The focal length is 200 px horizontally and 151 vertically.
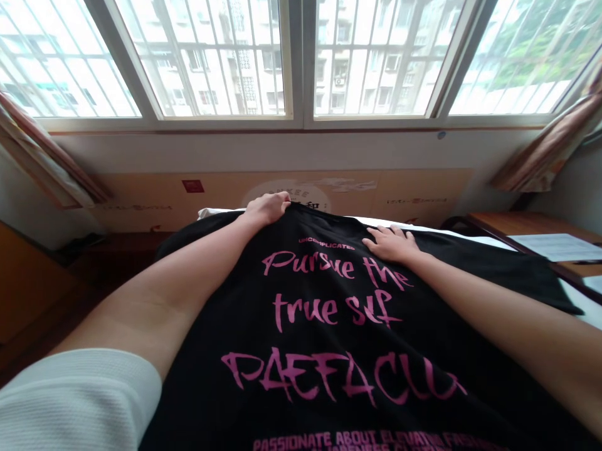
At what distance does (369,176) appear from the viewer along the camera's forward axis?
122.3 centimetres

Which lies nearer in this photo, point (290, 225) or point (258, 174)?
point (290, 225)

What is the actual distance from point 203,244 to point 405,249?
35.8 centimetres

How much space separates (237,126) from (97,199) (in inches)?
40.38

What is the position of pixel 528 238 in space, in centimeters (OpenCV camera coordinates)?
(107.9, 8.3, 95.4)

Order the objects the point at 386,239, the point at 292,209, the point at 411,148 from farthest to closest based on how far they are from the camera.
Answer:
the point at 411,148
the point at 292,209
the point at 386,239

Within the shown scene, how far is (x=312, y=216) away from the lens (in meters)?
0.497

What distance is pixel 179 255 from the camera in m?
0.228

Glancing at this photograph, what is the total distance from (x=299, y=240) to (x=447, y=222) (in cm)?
134.4

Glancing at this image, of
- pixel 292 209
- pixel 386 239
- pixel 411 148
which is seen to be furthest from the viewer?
pixel 411 148

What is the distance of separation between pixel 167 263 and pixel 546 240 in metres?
1.471

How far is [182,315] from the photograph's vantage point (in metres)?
0.187

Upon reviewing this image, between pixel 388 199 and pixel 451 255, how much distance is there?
101.9 cm

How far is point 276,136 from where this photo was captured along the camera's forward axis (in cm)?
108.8

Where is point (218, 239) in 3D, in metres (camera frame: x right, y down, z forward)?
(-0.114, 0.025, 0.274)

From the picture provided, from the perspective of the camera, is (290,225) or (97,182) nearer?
(290,225)

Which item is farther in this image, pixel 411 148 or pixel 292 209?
pixel 411 148

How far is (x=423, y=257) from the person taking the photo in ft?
1.166

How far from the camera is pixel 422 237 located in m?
0.482

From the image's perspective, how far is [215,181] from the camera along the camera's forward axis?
3.854ft

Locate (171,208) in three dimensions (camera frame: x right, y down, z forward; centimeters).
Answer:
(-81.1, -14.2, 125.3)

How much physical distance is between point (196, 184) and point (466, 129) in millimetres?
1541

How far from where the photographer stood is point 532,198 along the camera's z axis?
139.4 cm
